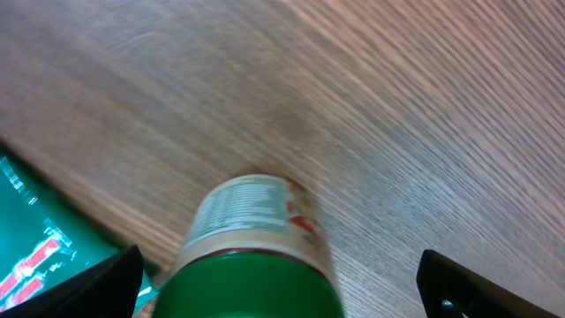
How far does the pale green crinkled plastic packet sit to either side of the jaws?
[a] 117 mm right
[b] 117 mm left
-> b
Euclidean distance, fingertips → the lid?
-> 18 mm
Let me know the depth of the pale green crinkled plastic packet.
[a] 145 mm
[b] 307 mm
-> a
